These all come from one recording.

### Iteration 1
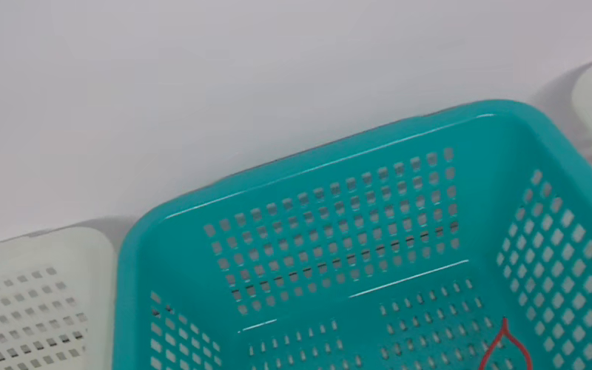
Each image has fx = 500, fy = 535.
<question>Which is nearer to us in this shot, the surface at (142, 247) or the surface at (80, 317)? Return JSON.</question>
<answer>{"answer": "surface at (142, 247)"}</answer>
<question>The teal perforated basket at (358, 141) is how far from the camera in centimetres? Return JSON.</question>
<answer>{"answer_cm": 31.8}</answer>
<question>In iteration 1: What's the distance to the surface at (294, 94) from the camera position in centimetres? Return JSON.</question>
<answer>{"answer_cm": 31.1}</answer>
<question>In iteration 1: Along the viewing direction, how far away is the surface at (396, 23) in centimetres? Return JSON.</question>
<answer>{"answer_cm": 29.4}</answer>

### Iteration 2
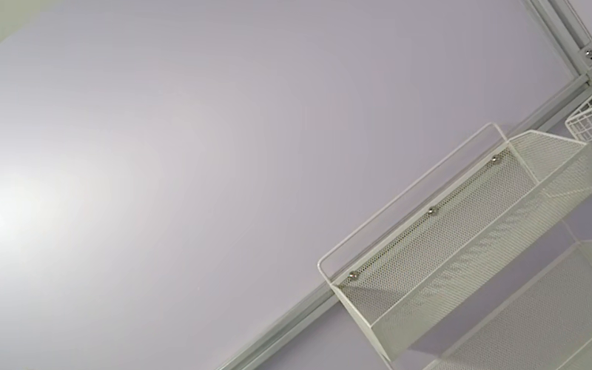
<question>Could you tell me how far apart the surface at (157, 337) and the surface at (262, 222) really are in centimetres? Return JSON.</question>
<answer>{"answer_cm": 21.1}</answer>
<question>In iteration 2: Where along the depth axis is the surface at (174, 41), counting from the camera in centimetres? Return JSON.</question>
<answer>{"answer_cm": 73.0}</answer>

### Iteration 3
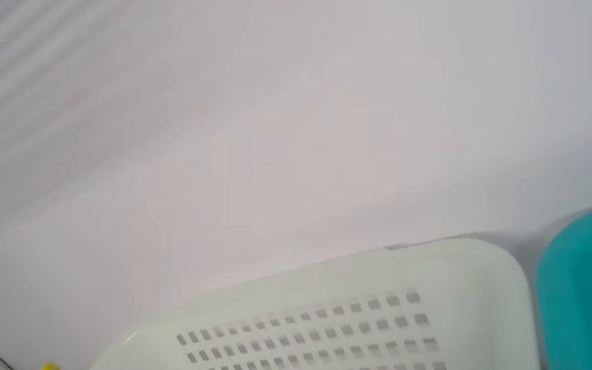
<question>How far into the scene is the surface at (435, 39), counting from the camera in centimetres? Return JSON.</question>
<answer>{"answer_cm": 20.3}</answer>
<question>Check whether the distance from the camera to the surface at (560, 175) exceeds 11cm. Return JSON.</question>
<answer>{"answer": true}</answer>
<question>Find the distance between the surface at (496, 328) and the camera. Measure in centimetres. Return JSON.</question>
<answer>{"answer_cm": 18.1}</answer>
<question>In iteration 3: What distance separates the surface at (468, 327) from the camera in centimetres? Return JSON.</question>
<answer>{"answer_cm": 22.5}</answer>
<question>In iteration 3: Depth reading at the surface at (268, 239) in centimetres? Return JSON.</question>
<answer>{"answer_cm": 28.4}</answer>
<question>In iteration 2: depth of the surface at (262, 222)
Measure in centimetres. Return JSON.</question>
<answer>{"answer_cm": 70.9}</answer>
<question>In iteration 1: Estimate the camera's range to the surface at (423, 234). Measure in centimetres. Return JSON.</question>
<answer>{"answer_cm": 34.6}</answer>
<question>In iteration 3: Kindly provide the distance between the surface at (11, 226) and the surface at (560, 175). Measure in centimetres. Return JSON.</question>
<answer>{"answer_cm": 33.4}</answer>
